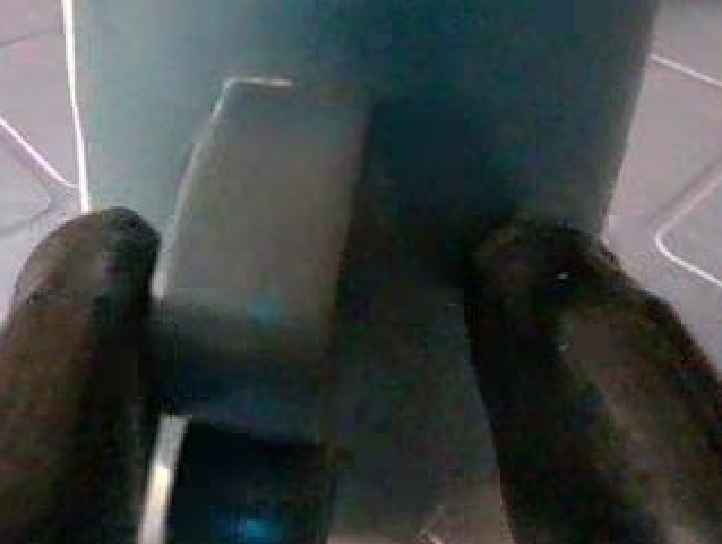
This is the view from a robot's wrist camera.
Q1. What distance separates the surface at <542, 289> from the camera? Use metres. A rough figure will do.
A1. 0.09 meters.

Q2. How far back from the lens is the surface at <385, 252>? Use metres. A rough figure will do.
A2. 0.10 meters.

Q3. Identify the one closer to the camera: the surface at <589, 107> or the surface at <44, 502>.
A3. The surface at <44, 502>.

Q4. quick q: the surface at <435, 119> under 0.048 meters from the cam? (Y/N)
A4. N.

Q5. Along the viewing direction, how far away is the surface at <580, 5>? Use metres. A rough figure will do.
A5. 0.10 meters.

